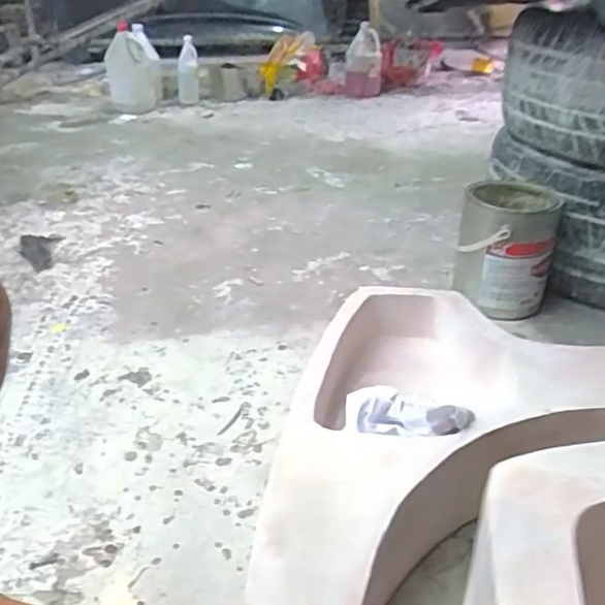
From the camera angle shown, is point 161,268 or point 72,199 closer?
point 161,268

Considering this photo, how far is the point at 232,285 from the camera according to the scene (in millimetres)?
1254

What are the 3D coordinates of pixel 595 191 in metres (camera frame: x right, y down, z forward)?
(0.515, -0.195, 1.116)

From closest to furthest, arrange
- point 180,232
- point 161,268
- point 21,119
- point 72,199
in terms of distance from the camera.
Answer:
point 161,268 → point 180,232 → point 72,199 → point 21,119

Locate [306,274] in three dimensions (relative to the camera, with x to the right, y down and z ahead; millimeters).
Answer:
(8, -59, 1322)

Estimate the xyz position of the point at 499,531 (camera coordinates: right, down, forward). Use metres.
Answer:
(0.070, 0.081, 0.225)

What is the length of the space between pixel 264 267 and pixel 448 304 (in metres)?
0.493

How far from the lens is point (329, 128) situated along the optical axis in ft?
8.152

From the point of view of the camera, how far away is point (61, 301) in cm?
117.9

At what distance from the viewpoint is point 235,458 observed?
828mm

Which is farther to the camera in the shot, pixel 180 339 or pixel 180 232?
pixel 180 232

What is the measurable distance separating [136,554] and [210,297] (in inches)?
22.99

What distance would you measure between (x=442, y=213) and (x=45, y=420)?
1.116 m

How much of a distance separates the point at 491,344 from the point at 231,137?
172.9 centimetres

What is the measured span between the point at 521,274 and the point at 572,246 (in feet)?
0.398

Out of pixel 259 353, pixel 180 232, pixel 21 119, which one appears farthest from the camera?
pixel 21 119

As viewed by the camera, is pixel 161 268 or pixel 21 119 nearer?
pixel 161 268

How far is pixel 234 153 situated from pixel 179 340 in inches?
48.04

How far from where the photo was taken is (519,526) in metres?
0.226

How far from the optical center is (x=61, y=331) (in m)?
1.093

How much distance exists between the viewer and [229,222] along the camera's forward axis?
1.549 metres

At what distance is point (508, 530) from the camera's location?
0.737 feet

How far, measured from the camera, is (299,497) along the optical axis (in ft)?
1.955
